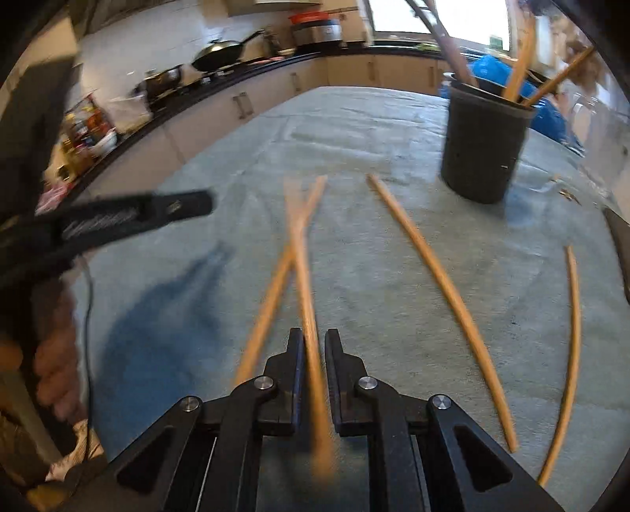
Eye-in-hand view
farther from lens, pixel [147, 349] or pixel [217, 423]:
Pixel [147, 349]
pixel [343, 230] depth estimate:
170 mm
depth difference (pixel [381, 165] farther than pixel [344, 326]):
83 mm
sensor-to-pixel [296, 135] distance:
288 mm
